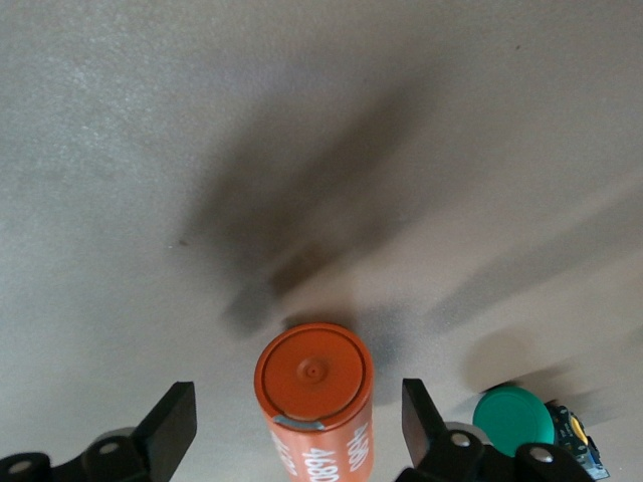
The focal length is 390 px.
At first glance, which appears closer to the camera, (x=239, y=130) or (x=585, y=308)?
(x=239, y=130)

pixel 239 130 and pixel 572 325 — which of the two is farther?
pixel 572 325

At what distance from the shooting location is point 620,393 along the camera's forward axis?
0.21m

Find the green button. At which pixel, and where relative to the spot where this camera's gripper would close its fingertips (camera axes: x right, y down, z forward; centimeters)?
(513, 428), offset (10.0, 2.5, 2.0)

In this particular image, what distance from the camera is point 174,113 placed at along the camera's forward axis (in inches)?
4.10

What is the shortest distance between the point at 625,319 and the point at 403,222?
0.12 metres

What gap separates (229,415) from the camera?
0.21 m

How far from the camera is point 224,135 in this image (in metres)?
0.11

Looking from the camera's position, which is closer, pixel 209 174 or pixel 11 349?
pixel 209 174

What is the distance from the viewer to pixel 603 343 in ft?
0.58

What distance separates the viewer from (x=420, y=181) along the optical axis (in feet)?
0.39

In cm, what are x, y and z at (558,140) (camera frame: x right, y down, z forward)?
(6.7, -3.0, 11.1)

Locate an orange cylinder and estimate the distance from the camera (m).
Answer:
(313, 387), 0.143 m

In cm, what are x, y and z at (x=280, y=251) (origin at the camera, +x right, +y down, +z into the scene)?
(-1.5, 0.2, 13.7)

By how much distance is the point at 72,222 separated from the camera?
0.13m

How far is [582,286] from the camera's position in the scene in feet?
0.50

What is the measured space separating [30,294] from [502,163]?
6.87 inches

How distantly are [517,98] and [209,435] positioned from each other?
22.8 cm
